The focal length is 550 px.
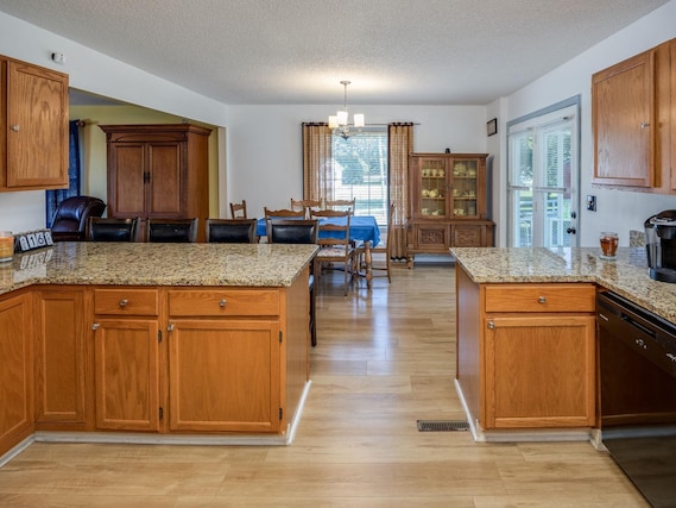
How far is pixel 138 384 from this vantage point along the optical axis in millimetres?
2583

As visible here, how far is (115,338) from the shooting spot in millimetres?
2568

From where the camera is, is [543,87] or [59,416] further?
[543,87]

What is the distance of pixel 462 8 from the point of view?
11.4ft

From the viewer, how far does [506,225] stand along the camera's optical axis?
282 inches

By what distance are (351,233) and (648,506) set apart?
4.63 m

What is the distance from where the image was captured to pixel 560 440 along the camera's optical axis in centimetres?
267

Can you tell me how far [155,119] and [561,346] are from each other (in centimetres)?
682

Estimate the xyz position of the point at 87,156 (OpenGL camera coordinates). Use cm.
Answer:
(-357, 139, -784)

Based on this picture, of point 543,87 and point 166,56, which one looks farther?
point 543,87

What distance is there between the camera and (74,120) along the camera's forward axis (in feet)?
25.5

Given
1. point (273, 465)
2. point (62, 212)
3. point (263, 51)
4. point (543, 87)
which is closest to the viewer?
point (273, 465)

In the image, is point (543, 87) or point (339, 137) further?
point (339, 137)

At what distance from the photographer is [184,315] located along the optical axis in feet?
8.32

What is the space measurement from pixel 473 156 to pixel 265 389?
5.97 m

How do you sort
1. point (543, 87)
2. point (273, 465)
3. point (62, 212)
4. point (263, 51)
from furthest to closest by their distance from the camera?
point (62, 212) → point (543, 87) → point (263, 51) → point (273, 465)

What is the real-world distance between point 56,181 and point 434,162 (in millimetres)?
5565

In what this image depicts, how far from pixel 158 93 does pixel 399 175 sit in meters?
3.67

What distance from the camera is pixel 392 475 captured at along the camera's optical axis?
2383 millimetres

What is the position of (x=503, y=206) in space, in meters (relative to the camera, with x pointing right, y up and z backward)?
(2.19, 0.63, -7.34)

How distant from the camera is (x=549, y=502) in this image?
2.16m

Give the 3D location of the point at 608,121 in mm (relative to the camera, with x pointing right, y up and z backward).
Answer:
(1451, 707, -2976)

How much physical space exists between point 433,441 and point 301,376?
84 centimetres
